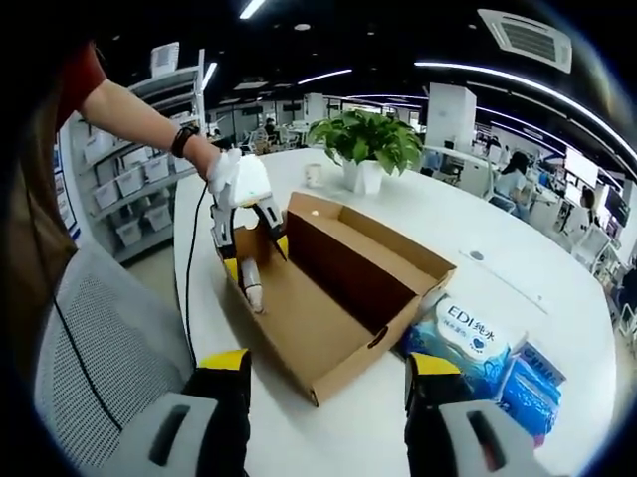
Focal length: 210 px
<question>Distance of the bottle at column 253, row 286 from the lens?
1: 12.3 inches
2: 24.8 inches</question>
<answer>1</answer>
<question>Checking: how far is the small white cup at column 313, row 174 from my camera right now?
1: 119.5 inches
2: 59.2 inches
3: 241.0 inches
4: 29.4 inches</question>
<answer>4</answer>
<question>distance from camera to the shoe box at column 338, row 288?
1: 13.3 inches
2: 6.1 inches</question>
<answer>1</answer>
